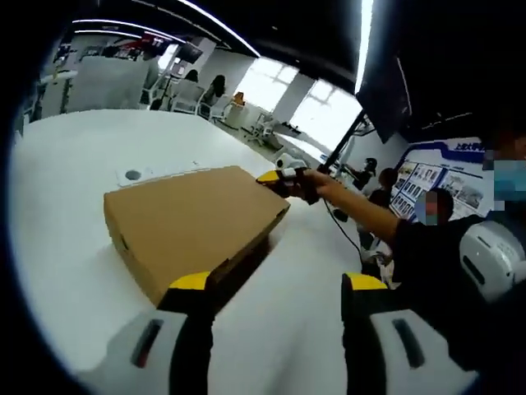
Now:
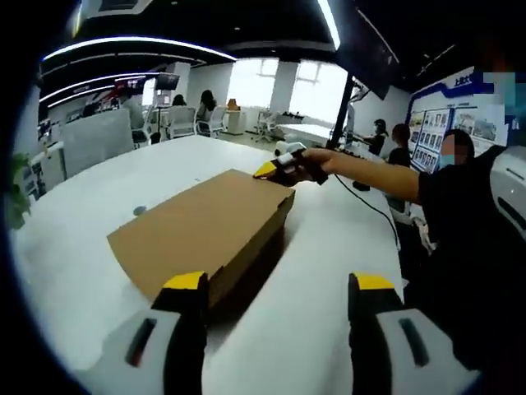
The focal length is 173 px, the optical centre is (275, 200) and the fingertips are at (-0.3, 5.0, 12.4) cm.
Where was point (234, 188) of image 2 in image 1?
[237, 185]
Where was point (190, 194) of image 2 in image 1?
[194, 179]
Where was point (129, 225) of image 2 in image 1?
[128, 191]
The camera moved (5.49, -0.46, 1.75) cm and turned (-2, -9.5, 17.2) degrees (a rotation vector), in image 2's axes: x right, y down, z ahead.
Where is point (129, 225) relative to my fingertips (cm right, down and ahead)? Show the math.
Same point in image 1: (128, 191)
Lens distortion: too large to triangulate
Depth by eye ~ 17.1 cm
Right of the camera ~ -19.9 cm
Down from the camera ~ 3.5 cm
From the fingertips = (right, down, depth) - fingertips = (-19.9, 3.5, 17.1) - (-0.3, 5.0, 12.4) = (-19.6, -1.5, 4.7) cm
Between the fingers? no
